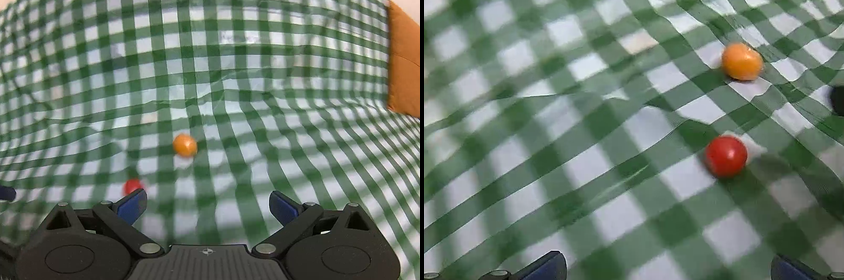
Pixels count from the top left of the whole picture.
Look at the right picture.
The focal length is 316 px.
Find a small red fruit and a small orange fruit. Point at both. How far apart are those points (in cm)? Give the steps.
Small red fruit: pixel (726, 156), depth: about 22.0 cm
Small orange fruit: pixel (742, 61), depth: about 27.3 cm
Offset across the image: about 9.6 cm
Depth offset = 27.3 - 22.0 = 5.3 cm
Total distance = sqrt(offset across the image^2 + depth offset^2) = sqrt(9.6^2 + 5.3^2) = 11.0 cm
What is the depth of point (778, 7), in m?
0.34
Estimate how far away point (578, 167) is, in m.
0.25
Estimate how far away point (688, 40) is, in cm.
30.9
